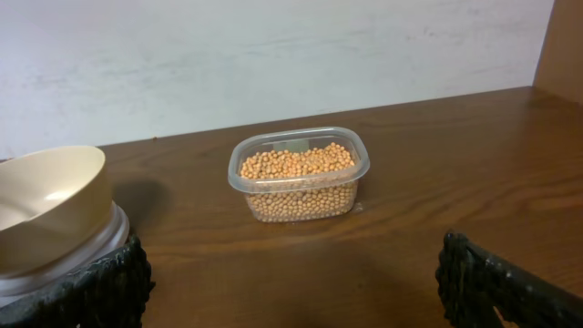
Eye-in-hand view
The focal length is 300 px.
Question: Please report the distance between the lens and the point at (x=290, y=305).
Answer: Close to 0.263 m.

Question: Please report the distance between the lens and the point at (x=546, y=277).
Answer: Close to 0.257 m.

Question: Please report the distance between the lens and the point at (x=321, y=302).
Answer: Close to 0.263 m.

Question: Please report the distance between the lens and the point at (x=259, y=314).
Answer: Close to 0.259 m.

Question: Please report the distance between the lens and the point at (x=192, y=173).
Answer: Close to 0.482 m.

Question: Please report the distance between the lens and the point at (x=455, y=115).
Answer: Close to 0.561 m.

